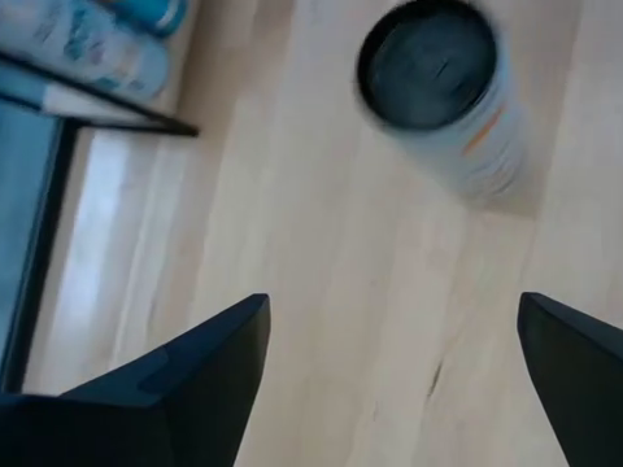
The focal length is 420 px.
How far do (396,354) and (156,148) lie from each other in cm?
32.1

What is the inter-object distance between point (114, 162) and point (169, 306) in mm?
180

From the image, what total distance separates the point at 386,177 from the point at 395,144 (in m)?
0.03

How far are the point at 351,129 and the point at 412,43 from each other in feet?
0.55

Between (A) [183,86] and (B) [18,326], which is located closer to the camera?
(A) [183,86]

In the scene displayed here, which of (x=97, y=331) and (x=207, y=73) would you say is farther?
(x=97, y=331)

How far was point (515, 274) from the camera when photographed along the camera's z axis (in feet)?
0.87

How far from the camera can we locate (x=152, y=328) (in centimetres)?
43.2

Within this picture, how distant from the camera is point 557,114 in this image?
0.854 feet

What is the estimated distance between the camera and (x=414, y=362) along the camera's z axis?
0.965ft

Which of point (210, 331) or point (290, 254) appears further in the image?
point (290, 254)

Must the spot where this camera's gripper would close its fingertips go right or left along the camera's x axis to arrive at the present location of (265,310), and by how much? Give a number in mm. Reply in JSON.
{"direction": "left", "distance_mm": 31}

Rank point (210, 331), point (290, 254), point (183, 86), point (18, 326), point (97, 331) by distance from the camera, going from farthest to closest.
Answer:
point (18, 326), point (97, 331), point (183, 86), point (290, 254), point (210, 331)

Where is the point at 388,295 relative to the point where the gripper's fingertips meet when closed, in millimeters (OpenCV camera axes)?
(38, 26, 200)

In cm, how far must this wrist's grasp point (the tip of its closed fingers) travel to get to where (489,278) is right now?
19.3

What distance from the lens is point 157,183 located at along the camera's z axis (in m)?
0.45

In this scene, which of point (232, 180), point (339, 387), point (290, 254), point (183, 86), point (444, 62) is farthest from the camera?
point (183, 86)

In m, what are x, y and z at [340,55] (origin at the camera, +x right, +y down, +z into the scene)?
(0.025, -0.148, 0.348)

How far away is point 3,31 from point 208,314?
0.831ft

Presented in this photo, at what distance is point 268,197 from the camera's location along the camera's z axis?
372 mm

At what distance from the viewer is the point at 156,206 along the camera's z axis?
17.46 inches

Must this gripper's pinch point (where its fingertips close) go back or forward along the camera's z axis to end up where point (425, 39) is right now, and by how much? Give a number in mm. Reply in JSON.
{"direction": "forward", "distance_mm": 59}

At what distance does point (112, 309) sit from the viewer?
0.47m

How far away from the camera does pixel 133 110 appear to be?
363mm

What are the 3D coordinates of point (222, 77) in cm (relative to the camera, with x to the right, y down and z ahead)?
(-8.4, -15.0, 41.3)

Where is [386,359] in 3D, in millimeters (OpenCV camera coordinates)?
(55, 93, 305)

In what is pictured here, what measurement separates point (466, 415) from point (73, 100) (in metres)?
0.47
